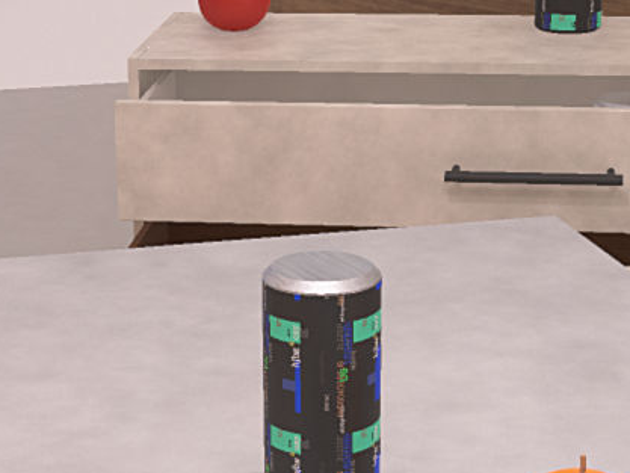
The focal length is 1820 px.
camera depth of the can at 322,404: 79.6 cm
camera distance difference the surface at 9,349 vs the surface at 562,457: 15.3 cm
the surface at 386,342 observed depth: 109.9 cm
